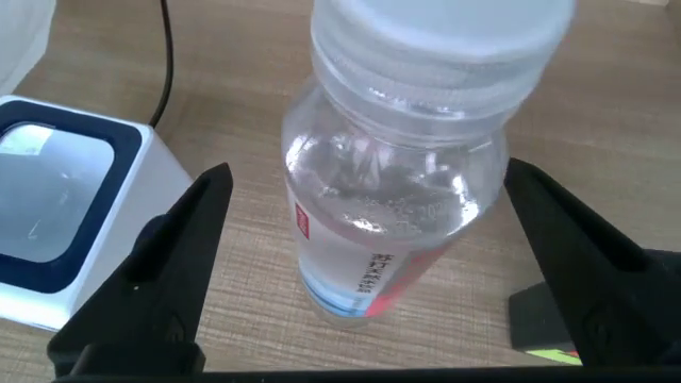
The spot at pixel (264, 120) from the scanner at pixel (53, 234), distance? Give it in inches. My estimate is 6 in.
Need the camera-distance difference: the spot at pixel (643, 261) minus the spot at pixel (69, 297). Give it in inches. I'd say -3 in.
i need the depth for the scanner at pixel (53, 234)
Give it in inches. About 7 in.
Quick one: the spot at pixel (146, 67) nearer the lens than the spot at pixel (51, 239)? nope
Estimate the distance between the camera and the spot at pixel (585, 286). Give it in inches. 3 in or so.
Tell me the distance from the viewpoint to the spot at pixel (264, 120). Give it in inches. Roughly 11 in from the viewpoint.
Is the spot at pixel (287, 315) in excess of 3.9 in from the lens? yep
